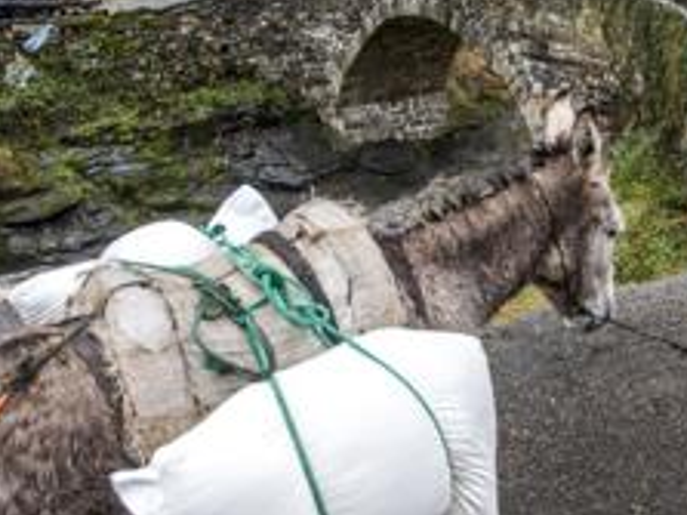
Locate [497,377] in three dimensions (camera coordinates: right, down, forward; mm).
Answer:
(1025, 770, 5757)

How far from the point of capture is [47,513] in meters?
2.73

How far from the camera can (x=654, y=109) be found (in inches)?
394

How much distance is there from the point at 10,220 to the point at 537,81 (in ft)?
28.6

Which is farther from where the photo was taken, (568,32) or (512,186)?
(568,32)

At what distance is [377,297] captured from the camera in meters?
3.23

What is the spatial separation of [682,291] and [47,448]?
17.7 feet

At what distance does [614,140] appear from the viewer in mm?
10338

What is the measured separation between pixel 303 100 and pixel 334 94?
2.56ft

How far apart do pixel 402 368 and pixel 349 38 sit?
14609 mm

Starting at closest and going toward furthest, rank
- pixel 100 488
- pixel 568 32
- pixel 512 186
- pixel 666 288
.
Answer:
1. pixel 100 488
2. pixel 512 186
3. pixel 666 288
4. pixel 568 32

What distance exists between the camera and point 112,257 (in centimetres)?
333

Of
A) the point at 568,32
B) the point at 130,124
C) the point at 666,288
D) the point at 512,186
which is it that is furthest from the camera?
the point at 130,124

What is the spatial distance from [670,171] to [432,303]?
263 inches

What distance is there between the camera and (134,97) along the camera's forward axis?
1721cm

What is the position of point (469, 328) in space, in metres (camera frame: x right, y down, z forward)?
(0.55, 0.29, 3.72)

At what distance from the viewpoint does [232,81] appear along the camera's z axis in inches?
714

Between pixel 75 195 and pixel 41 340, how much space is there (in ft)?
41.8

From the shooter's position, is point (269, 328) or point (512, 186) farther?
point (512, 186)

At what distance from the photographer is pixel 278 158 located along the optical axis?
17.6 m

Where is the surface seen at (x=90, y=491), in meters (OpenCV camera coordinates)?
(-0.78, 0.71, 2.75)

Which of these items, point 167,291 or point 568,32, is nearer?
point 167,291

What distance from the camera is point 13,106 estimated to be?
52.7 feet
